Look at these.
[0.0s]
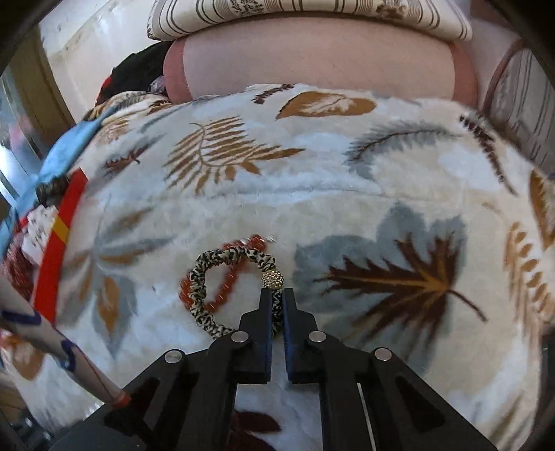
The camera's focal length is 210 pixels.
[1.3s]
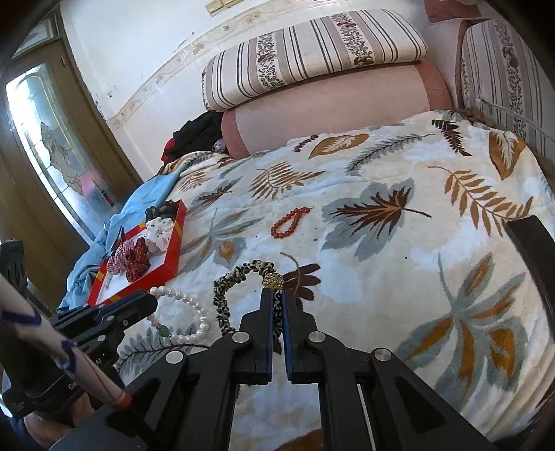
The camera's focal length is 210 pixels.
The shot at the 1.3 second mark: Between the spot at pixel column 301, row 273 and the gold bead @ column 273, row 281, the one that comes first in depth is the gold bead @ column 273, row 281.
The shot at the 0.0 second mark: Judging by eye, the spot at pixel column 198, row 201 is 17.3 centimetres from the camera.
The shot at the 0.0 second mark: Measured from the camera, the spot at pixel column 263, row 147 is 20.2 centimetres away.
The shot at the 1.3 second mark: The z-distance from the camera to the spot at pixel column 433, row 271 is 15.8 centimetres.
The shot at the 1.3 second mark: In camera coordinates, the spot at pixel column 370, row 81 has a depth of 43.5 centimetres.
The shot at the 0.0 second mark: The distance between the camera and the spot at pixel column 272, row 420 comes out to 8.1 centimetres.
